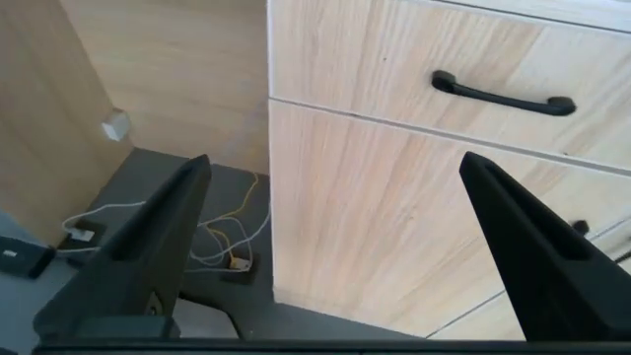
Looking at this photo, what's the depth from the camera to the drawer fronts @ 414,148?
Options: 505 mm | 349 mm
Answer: 349 mm
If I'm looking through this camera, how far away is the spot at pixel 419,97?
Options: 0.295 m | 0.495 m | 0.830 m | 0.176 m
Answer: 0.295 m
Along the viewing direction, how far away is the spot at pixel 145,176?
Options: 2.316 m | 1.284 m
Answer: 1.284 m
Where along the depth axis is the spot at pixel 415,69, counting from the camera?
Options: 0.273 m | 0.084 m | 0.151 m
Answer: 0.273 m
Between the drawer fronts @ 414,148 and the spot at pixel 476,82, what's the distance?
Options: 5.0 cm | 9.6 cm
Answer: 9.6 cm
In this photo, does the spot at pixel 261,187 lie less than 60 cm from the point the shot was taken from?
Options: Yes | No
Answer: No
